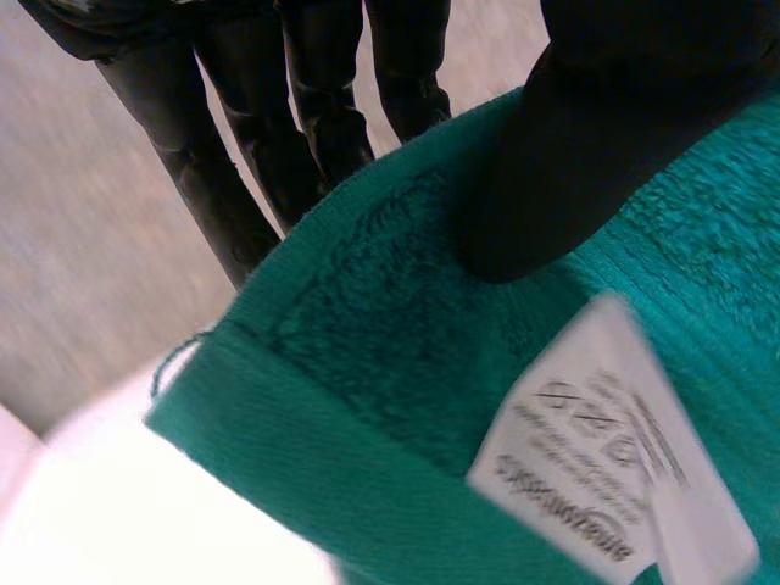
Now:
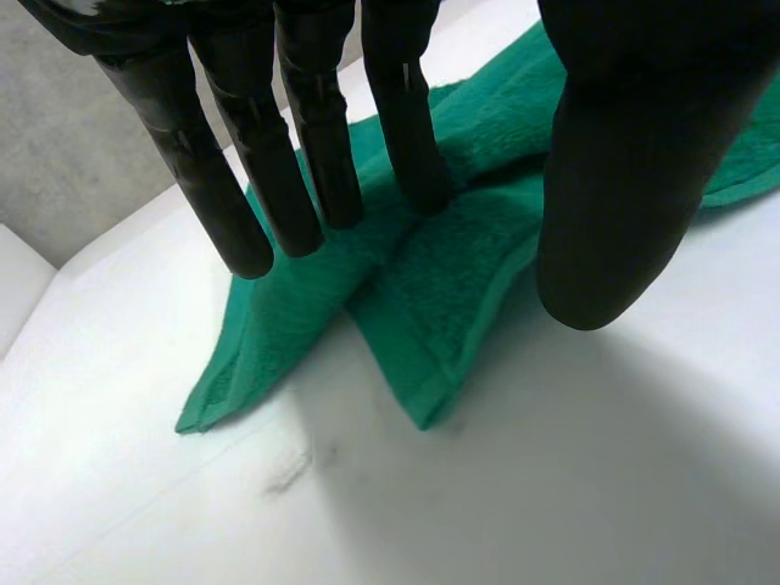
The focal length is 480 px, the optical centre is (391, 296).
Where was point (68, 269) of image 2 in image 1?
[54, 445]
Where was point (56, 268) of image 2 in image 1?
[39, 436]
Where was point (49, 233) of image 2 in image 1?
[39, 400]
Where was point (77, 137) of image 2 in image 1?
[81, 310]
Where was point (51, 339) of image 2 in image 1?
[27, 554]
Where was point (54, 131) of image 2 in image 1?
[60, 306]
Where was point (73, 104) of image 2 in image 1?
[82, 282]
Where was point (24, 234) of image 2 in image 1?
[13, 402]
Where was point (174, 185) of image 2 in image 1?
[171, 354]
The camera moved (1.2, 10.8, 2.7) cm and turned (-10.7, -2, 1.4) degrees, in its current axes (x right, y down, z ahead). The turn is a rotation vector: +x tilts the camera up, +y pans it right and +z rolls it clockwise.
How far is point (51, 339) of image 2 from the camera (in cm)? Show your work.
Match in image 1: (27, 554)
Lens distortion: small
Without the rotation = (27, 554) rotated by (10.7, 2, -1.4) degrees = (84, 451)
Shift in y = 451 - 339 = 112 px
Pixels from centre = 451 - 296 = 155 px
Depth = (focal length × move down - pixels from centre × move ahead) / shift = (480 × 10.8 - 155 × 2.7) / 112 = (5184 - 418.5) / 112 = 4765.5 / 112 = 42.5 cm
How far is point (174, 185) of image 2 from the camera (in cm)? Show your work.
Match in image 1: (171, 354)
Lens distortion: small
Without the rotation = (171, 354) rotated by (10.7, 2, -1.4) degrees = (193, 269)
Shift in y = 269 - 185 = 84 px
Pixels from centre = 269 - 296 = -27 px
Depth = (focal length × move down - pixels from centre × move ahead) / shift = (480 × 10.8 - (-27) × 2.7) / 84 = (5184 - (-72.9)) / 84 = 5256.9 / 84 = 62.6 cm
